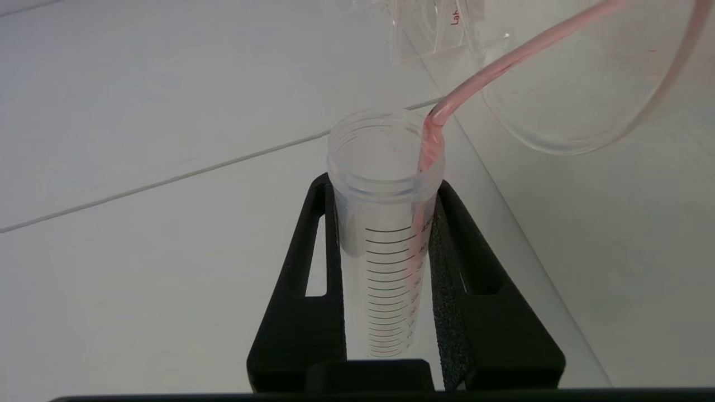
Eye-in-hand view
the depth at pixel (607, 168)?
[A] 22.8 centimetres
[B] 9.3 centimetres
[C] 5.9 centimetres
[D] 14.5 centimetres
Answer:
A
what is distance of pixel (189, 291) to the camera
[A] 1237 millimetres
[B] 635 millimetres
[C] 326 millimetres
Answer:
C
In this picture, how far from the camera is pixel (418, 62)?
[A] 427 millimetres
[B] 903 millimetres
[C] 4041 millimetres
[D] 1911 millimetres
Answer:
A
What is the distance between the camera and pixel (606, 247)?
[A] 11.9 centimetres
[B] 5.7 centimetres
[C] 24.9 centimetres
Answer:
C
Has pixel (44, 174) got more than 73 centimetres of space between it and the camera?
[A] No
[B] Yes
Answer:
A
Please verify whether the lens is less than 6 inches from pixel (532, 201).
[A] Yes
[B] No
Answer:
B
